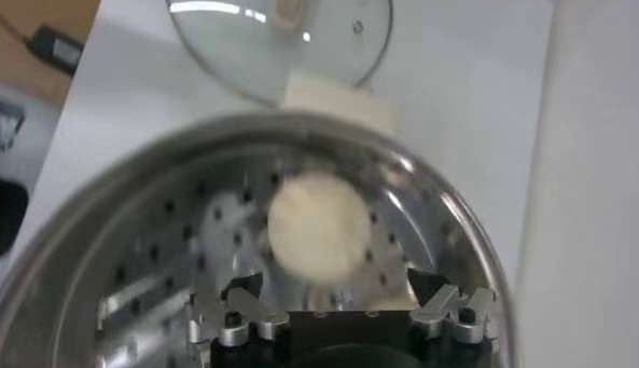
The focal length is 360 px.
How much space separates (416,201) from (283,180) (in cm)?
9.9

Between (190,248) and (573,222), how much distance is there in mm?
464

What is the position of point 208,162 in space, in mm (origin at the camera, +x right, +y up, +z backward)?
(-80, 15, -256)

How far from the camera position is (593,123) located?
0.460m

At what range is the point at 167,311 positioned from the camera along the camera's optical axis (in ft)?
0.785

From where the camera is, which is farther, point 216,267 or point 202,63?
point 202,63

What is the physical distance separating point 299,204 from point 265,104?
22.3 cm

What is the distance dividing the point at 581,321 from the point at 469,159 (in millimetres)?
236

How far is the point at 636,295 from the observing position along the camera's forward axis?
0.365 meters

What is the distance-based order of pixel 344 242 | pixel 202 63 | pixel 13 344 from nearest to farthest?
pixel 13 344, pixel 344 242, pixel 202 63

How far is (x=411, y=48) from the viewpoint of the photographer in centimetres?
48.7

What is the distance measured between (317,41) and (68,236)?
0.368m

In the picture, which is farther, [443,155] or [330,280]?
[443,155]

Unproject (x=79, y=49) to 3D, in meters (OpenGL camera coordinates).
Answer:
(-0.674, 0.377, -1.003)

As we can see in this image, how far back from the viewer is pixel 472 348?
143mm

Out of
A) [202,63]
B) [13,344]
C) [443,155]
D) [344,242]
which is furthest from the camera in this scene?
[443,155]

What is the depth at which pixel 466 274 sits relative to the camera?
265 millimetres

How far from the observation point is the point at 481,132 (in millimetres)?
499

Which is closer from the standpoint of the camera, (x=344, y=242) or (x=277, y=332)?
(x=277, y=332)

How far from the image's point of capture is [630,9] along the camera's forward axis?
17.98 inches

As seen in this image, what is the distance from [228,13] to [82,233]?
0.333 m

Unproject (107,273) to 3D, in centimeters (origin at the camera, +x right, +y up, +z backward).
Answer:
(-14.0, -5.9, -23.1)

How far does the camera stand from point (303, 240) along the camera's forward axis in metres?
0.241
